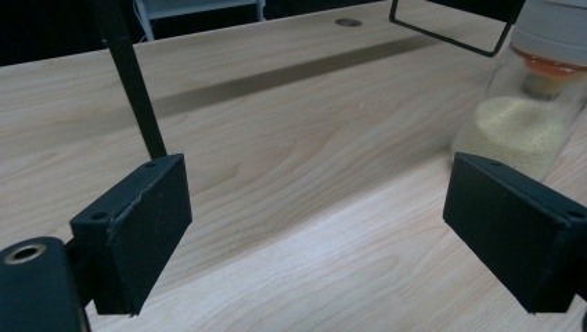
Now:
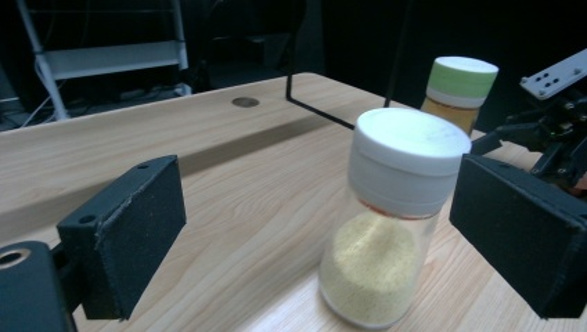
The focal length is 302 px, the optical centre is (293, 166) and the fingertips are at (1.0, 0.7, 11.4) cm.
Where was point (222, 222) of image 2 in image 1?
[349, 111]
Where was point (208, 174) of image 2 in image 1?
[327, 78]
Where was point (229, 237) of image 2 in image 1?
[358, 122]
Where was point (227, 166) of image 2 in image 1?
[340, 73]
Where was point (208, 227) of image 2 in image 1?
[337, 115]
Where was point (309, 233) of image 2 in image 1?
[432, 125]
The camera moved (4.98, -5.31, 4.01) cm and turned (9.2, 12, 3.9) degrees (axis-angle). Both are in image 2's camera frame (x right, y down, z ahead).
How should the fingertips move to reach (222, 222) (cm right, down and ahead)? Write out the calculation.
In image 1: (349, 111)
Lens distortion: small
Without the rotation = (349, 111) rotated by (-9.2, -12, -3.9) degrees = (283, 159)
Disparity in y = 159 - 222 = -63 px
Pixels from centre = 159 - 166 = -7 px
Depth = (focal length * move down - pixels from centre * move ahead) / disparity = (302 * (-5.31) - (-7) * 4.01) / (-63) = (-1603.62 - (-28.07)) / (-63) = -1575.55 / (-63) = 25.0 cm
Right of the camera = (x - centre x) * depth / focal length = (222 - 293) * 25.0 / 302 = -5.9 cm
Down from the camera = (y - centre y) * depth / focal length = (222 - 166) * 25.0 / 302 = 4.6 cm
Offset = (right, down, depth) - fingertips = (-5.9, 4.6, 25.0) - (1.0, 0.7, 11.4) = (-6.9, 3.9, 13.6) cm
Between the fingers? no
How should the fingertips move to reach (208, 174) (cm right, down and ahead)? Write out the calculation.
In image 1: (327, 78)
Lens distortion: small
Without the rotation = (327, 78) rotated by (-9.2, -12, -3.9) degrees = (259, 129)
Disparity in x = 259 - 208 = 51 px
Pixels from centre = 259 - 293 = -34 px
Depth = (focal length * move right - pixels from centre * move ahead) / disparity = (302 * 4.98 - (-34) * 4.01) / 51 = (1503.96 - (-136.34)) / 51 = 1640.3 / 51 = 32.2 cm
Right of the camera = (x - centre x) * depth / focal length = (208 - 293) * 32.2 / 302 = -9.1 cm
Down from the camera = (y - centre y) * depth / focal length = (174 - 166) * 32.2 / 302 = 0.9 cm
Offset = (right, down, depth) - fingertips = (-9.1, 0.9, 32.2) - (1.0, 0.7, 11.4) = (-10.1, 0.2, 20.8) cm
Between the fingers? no
